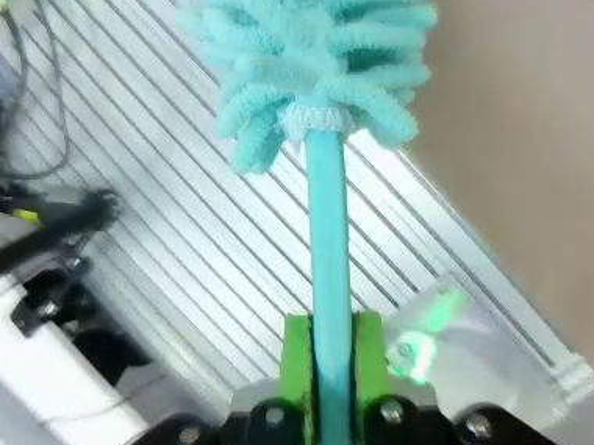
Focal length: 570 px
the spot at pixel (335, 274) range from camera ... 128 millimetres.
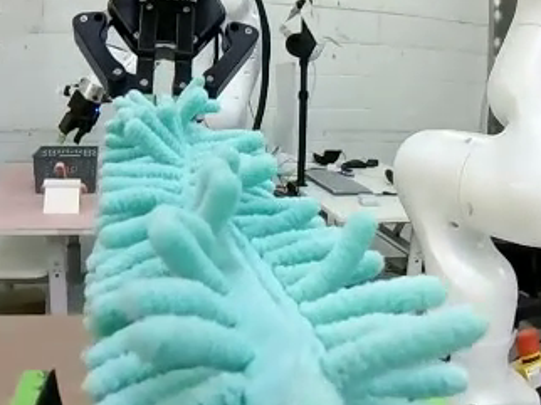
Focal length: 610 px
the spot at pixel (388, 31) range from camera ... 3507 millimetres.
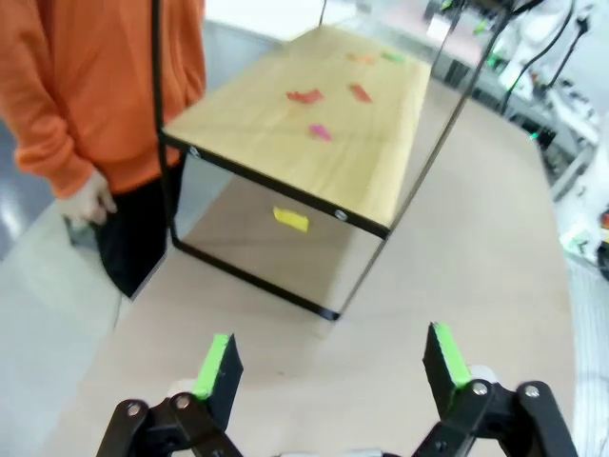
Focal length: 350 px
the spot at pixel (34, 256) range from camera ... 1111 millimetres.
